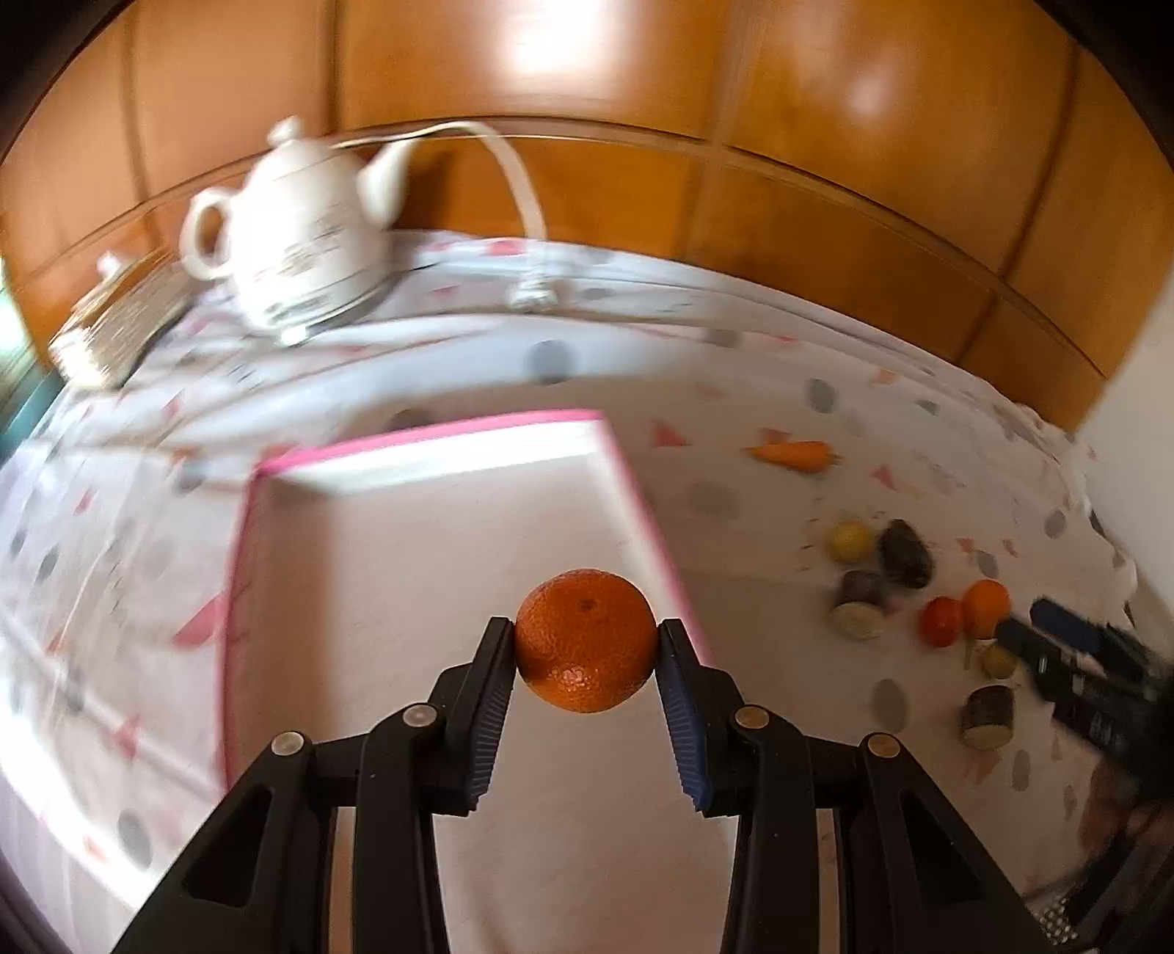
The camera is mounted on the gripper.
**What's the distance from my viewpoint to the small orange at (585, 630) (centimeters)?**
10 cm

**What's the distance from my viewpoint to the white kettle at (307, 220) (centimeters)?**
24 cm

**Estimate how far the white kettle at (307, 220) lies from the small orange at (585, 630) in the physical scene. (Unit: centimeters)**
35 cm

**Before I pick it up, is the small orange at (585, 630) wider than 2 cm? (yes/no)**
Yes

